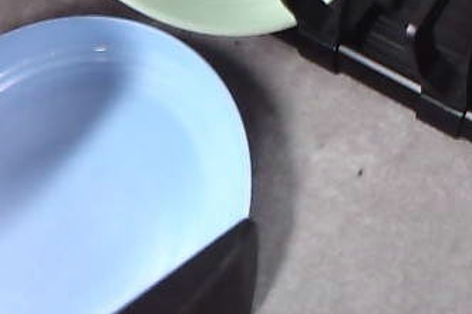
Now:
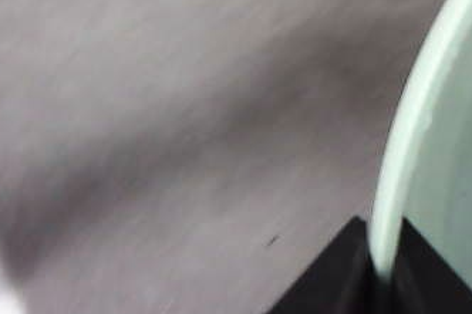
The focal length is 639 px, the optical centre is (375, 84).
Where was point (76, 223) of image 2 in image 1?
out of view
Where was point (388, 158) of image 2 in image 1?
moved
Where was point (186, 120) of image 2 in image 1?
out of view
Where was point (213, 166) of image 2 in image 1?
out of view
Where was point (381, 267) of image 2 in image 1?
moved
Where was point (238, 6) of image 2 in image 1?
out of view
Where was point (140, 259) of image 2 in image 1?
out of view
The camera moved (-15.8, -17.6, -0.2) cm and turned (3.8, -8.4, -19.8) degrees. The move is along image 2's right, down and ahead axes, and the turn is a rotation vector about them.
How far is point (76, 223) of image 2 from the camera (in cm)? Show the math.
In image 1: out of view, so can't triangulate
Depth: about 43.5 cm
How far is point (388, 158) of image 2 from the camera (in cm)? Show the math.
In image 1: it moved, so can't triangulate
Depth: about 9.9 cm
